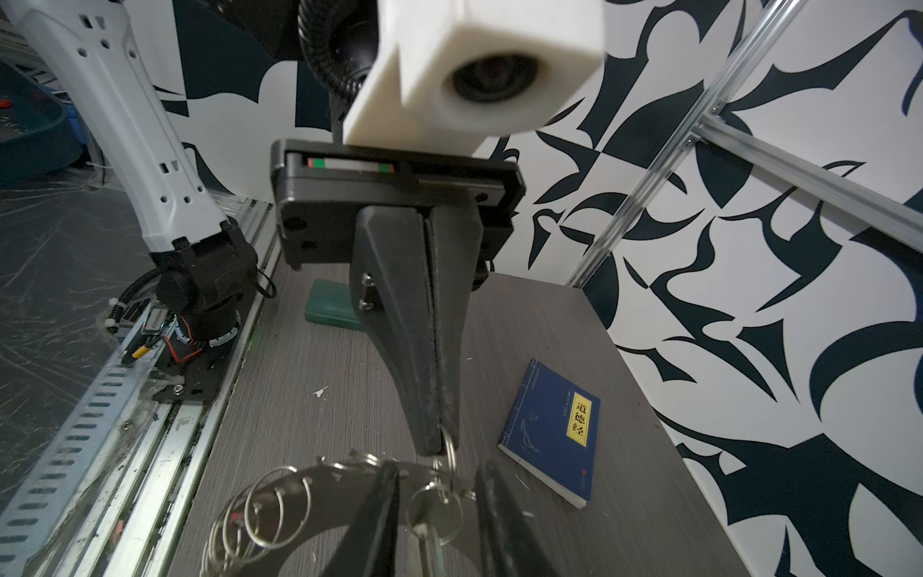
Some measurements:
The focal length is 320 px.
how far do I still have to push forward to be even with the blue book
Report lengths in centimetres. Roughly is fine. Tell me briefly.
28 cm from the fingertips.
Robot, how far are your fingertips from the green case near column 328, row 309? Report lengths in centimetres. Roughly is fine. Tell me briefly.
Roughly 44 cm.
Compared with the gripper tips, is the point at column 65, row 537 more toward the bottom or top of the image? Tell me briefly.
The point at column 65, row 537 is nearer the bottom of the image than the gripper tips.
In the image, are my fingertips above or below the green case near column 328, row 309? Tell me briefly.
The fingertips appear below the green case near column 328, row 309 in the image.
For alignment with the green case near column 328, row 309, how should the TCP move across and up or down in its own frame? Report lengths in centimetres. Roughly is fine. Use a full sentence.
It's 17 cm to the left and 16 cm down in the gripper's frame.
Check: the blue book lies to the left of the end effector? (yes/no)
No
